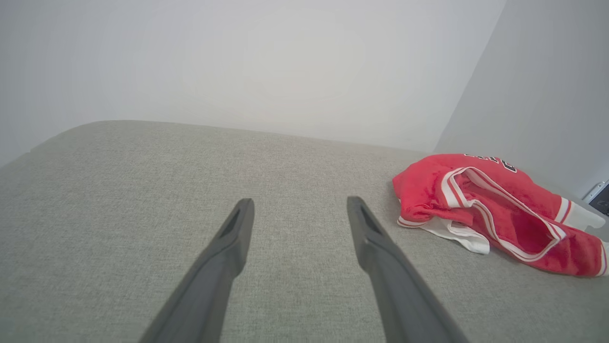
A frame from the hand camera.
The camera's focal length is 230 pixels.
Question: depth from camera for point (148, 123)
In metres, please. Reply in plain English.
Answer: Around 0.421 m.

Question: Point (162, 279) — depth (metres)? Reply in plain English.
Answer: Somewhere near 0.190 m.

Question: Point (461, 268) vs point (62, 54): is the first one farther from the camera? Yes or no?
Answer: No

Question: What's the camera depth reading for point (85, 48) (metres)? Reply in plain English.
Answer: 0.485 m, roughly.

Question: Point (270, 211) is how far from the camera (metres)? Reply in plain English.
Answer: 0.264 m from the camera.

